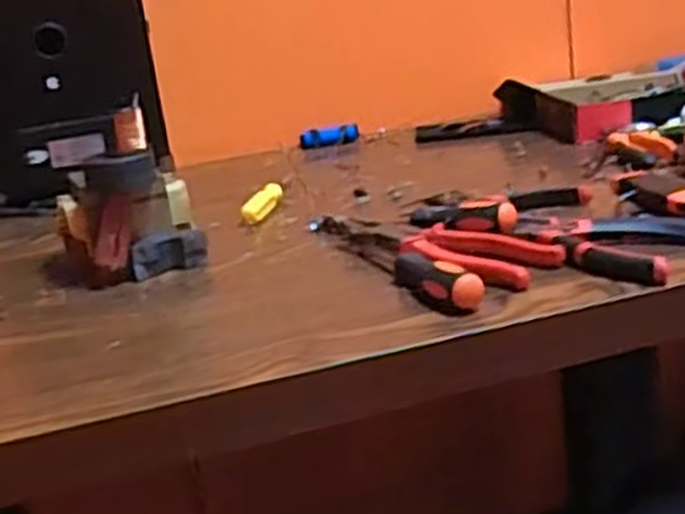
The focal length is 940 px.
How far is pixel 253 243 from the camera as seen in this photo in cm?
81.6

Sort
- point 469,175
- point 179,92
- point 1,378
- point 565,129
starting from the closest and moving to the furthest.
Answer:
point 1,378 → point 469,175 → point 565,129 → point 179,92

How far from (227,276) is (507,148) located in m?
0.419

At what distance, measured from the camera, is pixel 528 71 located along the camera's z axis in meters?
1.228

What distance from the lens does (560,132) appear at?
1.033 meters

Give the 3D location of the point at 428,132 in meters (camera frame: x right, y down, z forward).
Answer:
(0.107, -0.155, 1.168)

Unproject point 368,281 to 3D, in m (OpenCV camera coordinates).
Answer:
(0.019, 0.018, 0.701)

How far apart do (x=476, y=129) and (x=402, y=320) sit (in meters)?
0.583

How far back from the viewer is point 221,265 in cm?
76.9

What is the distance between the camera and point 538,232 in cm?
70.4

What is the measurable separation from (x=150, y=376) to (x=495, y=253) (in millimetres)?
266

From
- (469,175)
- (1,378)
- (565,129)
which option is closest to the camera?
(1,378)

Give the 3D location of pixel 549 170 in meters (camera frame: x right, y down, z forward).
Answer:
(0.202, -0.084, 0.909)

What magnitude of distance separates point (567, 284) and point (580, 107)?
0.422 meters

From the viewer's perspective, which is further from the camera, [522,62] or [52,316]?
[522,62]

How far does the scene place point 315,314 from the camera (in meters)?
0.646

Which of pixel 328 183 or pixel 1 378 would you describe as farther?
pixel 328 183

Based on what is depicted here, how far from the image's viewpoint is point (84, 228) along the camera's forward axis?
2.501 feet

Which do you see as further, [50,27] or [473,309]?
[50,27]

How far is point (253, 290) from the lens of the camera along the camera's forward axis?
2.322ft

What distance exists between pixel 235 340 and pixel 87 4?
0.525m

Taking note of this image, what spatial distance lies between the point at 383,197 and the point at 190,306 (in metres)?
0.279

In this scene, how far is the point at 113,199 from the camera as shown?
733mm
